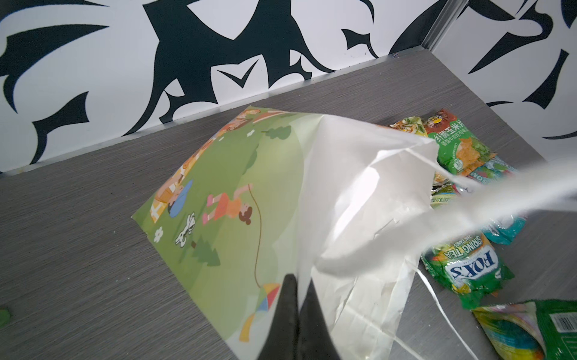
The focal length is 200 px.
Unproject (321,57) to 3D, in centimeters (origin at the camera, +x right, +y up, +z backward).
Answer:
(6.1, 26.1, -48.8)

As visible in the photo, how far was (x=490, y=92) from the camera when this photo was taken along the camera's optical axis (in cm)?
55.1

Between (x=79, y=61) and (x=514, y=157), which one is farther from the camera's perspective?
(x=514, y=157)

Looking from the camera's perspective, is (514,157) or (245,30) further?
(514,157)

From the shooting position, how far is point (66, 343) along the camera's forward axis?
25.1cm

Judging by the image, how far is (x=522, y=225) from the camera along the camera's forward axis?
347mm

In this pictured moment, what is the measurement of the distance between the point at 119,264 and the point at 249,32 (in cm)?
41.0

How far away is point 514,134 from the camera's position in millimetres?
475

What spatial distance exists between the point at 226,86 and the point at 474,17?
0.65 m

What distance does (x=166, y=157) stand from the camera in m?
0.37

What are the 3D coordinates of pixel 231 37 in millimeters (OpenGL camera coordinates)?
(-116, 226, -361)

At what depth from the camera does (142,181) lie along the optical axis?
34.7 centimetres

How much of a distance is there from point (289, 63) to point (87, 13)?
1.069 ft

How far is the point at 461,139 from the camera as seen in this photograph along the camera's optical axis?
15.77 inches

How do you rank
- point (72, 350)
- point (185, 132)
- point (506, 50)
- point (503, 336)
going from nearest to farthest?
point (72, 350), point (503, 336), point (185, 132), point (506, 50)

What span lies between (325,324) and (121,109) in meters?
0.47

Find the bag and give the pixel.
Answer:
(237, 193)

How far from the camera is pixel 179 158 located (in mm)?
370
